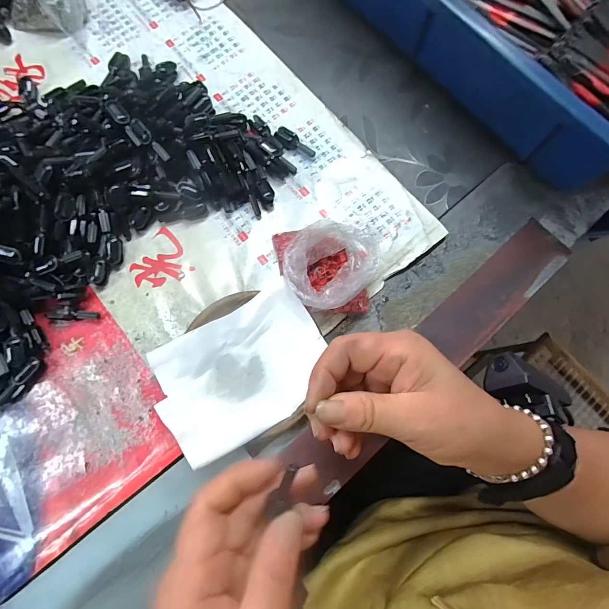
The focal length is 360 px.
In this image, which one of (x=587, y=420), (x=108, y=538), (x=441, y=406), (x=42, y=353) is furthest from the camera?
(x=587, y=420)

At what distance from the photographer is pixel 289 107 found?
0.352 m

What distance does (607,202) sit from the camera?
13.02 inches

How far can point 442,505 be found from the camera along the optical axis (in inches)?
13.44

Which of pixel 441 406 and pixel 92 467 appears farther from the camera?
pixel 92 467

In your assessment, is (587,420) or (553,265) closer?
(553,265)

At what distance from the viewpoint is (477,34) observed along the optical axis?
287 mm

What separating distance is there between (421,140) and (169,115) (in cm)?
23.5

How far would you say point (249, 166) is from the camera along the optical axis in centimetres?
32.2

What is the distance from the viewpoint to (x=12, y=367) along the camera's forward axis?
27.4 centimetres

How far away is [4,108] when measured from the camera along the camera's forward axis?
12.95 inches

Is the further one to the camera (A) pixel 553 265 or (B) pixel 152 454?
(A) pixel 553 265

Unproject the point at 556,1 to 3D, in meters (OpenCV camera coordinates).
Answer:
(0.249, -0.299, 0.351)

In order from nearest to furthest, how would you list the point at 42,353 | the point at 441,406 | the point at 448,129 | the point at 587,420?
the point at 441,406
the point at 42,353
the point at 448,129
the point at 587,420

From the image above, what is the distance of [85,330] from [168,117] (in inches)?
7.75

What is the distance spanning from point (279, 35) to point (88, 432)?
0.420 meters

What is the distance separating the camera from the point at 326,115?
0.348 meters

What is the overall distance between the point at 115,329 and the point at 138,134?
0.168 m

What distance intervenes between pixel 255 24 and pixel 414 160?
226 mm

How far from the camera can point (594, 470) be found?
255 millimetres

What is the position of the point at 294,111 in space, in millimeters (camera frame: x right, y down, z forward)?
(-10, -190, 351)

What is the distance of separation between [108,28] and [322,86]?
0.229m

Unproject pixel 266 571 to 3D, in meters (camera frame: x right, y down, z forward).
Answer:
(-0.018, 0.127, 0.169)
